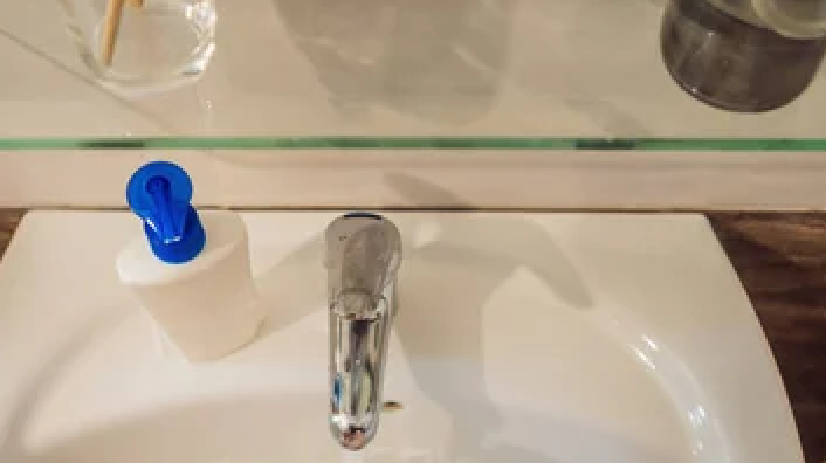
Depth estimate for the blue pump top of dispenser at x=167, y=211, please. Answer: 0.778 m
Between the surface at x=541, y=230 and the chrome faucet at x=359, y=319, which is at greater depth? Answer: the surface at x=541, y=230
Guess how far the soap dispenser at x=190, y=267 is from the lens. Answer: 0.815 m
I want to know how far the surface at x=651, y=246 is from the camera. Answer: 0.919 m
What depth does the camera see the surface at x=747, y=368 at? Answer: 0.886 m
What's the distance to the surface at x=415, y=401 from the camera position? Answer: 0.908 m
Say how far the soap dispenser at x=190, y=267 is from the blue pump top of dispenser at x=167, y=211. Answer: 0.045 m
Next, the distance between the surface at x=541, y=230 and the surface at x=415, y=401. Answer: 0.135 m
